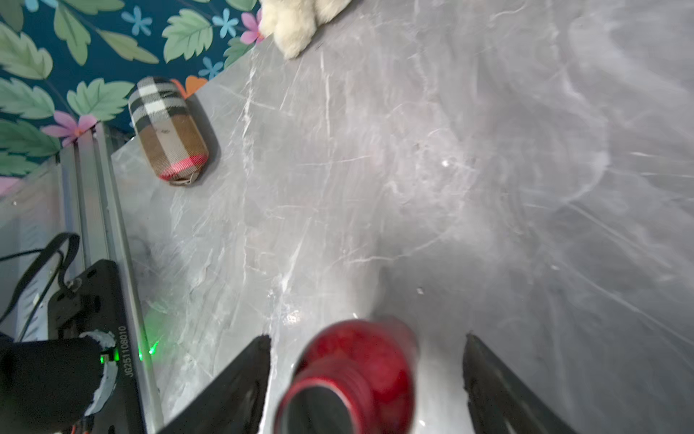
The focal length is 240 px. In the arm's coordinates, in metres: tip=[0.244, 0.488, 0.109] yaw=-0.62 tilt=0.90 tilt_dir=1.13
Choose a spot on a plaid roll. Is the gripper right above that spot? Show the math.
Plaid roll: at (174, 147)
Spot straight below the gripper: (385, 340)
Offset right in the picture ≈ -0.207 m
Offset up in the picture ≈ 0.162 m
Picture right, in the arm's axes = (cos(yaw), sin(yaw)) = (cos(-0.62), sin(-0.62)) = (0.814, -0.581)
Picture up, in the arm's axes = (-sin(yaw), cos(yaw)) = (0.581, 0.814)
Move = offset right · picture right + offset up · picture up = -0.207 · (0.814, -0.581) + 0.162 · (0.581, 0.814) = (-0.074, 0.252) m
New position = tip + move = (0.244, 0.488) + (-0.074, 0.252) = (0.170, 0.740) m
Length of the move = √((-0.074)² + 0.252²) = 0.263 m
Lined up (within 0.02 m)? 0.263 ≥ 0.02, so no
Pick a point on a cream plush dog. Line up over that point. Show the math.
Cream plush dog: at (292, 18)
Spot straight below the gripper: (385, 340)
Offset right in the picture ≈ -0.093 m
Offset up in the picture ≈ 0.309 m
Picture right, in the arm's axes = (cos(yaw), sin(yaw)) = (cos(-0.62), sin(-0.62)) = (0.814, -0.581)
Picture up, in the arm's axes = (-sin(yaw), cos(yaw)) = (0.581, 0.814)
Move = offset right · picture right + offset up · picture up = -0.093 · (0.814, -0.581) + 0.309 · (0.581, 0.814) = (0.104, 0.306) m
New position = tip + move = (0.244, 0.488) + (0.104, 0.306) = (0.348, 0.794) m
Length of the move = √(0.104² + 0.306²) = 0.323 m
Lined up to begin with (within 0.02 m)? 0.323 ≥ 0.02, so no
